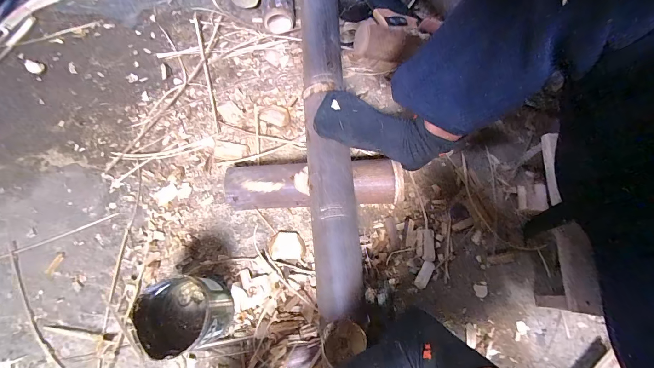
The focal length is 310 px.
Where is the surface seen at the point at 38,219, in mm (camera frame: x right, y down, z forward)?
(-516, 63, 559)

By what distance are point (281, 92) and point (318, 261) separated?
36.9cm

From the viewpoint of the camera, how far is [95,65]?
26.56 inches

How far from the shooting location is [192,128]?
62.5 centimetres

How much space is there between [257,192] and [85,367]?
0.376 metres

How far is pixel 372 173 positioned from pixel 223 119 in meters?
0.323

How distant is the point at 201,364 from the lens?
490 millimetres

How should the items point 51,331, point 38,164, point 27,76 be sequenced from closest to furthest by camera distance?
point 51,331 → point 38,164 → point 27,76

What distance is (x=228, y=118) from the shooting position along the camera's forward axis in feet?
2.060

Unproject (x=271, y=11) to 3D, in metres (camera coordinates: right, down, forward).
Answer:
(-0.115, -0.356, 0.644)

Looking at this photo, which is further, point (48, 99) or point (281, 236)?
point (48, 99)

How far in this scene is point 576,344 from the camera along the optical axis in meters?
0.505

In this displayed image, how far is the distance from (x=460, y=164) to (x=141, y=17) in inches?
30.36

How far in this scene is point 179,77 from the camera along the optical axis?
66.3 centimetres

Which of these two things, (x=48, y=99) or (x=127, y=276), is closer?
(x=127, y=276)

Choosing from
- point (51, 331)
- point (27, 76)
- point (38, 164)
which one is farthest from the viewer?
point (27, 76)

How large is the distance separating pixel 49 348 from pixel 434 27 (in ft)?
2.748

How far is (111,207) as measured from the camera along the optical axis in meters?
0.569

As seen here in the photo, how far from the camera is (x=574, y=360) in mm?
493

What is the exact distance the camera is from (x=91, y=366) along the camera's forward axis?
0.485m

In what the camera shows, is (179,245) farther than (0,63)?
No

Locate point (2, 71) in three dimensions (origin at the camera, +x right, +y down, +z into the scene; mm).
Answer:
(-687, -239, 662)

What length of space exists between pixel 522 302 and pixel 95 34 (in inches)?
39.89
